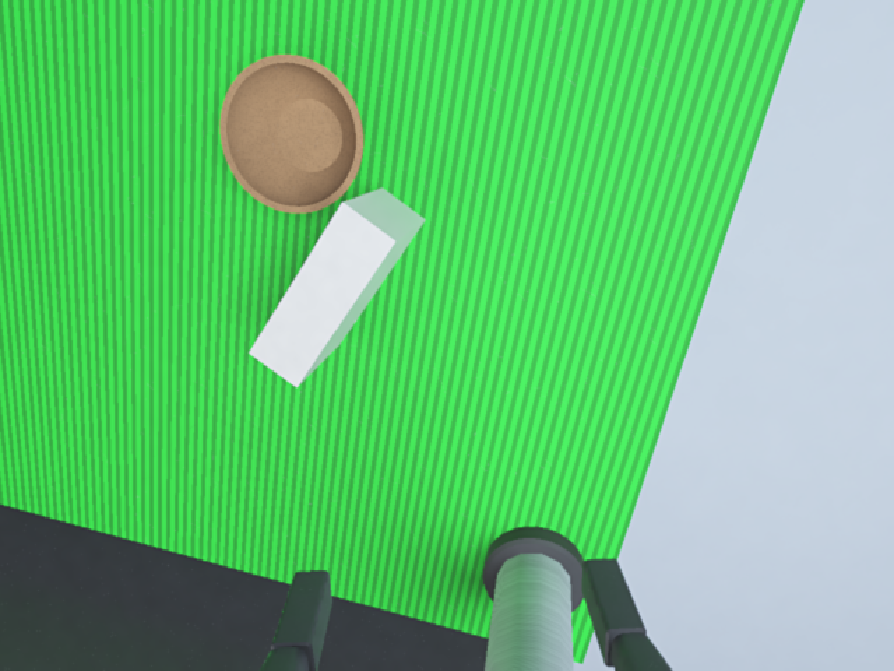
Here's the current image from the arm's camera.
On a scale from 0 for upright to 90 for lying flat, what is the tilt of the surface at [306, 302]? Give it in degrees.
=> 90
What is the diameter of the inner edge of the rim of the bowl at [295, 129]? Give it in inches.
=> 3.8
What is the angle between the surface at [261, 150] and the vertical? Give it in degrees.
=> 39
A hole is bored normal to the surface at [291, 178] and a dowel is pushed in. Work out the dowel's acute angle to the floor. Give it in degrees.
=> 41
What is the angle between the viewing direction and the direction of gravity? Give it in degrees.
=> 22
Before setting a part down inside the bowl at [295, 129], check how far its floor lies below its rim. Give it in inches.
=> 1.3
